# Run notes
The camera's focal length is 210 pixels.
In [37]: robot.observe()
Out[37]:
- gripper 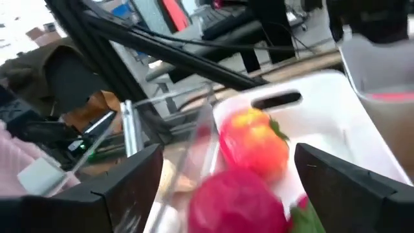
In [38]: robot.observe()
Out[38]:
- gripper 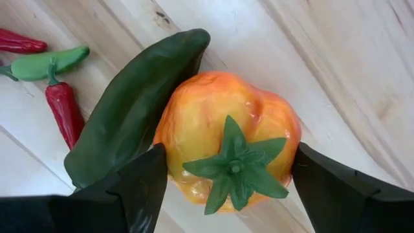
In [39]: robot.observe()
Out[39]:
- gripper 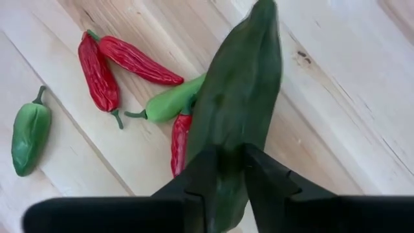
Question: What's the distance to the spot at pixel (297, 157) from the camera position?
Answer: About 13.5 centimeters

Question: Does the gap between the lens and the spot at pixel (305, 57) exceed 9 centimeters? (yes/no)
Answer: Yes

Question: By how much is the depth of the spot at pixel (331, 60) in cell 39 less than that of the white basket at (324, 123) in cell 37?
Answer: 12.4 centimeters

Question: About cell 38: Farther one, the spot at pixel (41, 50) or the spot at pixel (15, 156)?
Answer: The spot at pixel (15, 156)

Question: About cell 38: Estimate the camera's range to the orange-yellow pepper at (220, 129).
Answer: About 8.8 centimeters

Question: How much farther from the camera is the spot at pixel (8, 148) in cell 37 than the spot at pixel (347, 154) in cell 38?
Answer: 90.8 centimeters

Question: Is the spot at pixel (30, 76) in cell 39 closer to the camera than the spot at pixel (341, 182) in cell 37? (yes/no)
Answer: No

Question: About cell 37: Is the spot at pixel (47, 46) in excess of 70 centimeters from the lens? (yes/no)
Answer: Yes

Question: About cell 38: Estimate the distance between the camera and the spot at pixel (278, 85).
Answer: About 14.9 centimeters

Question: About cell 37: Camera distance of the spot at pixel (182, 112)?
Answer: About 37.2 centimeters

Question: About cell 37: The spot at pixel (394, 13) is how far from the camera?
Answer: About 23.5 centimeters

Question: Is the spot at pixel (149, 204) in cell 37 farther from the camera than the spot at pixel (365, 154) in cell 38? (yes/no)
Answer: No

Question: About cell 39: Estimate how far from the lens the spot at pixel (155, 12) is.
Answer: About 13.4 centimeters

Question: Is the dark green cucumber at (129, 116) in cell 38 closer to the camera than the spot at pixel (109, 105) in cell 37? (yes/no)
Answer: Yes

